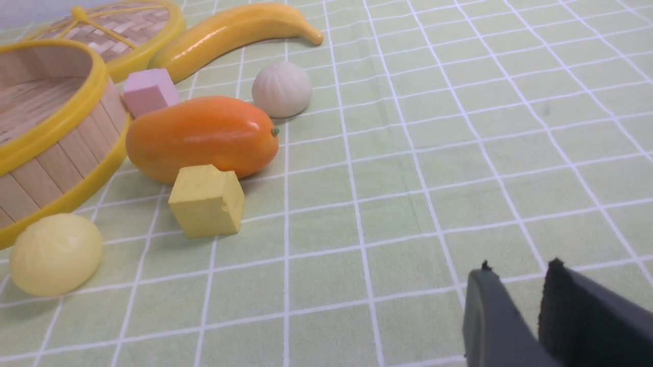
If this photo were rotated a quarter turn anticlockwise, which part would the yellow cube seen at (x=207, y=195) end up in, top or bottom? Bottom.
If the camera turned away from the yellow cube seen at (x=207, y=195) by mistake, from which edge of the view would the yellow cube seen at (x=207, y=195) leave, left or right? Left.
